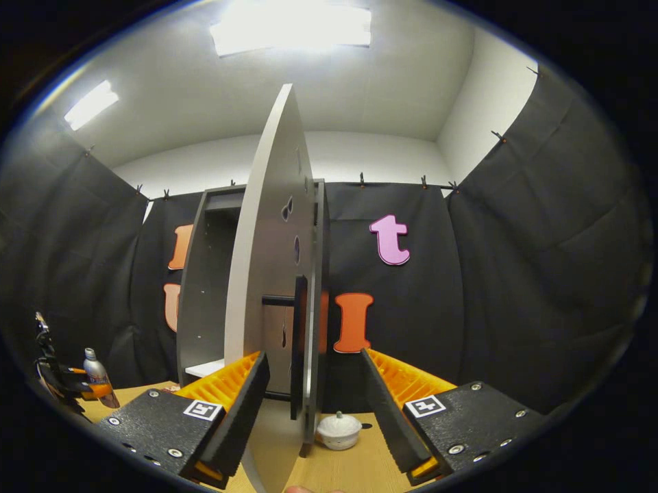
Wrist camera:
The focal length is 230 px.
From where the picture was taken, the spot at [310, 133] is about 96 in away.
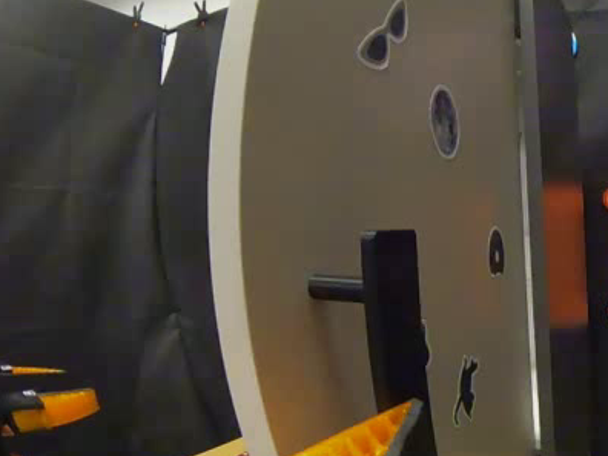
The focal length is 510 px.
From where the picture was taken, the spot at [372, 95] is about 8 in away.
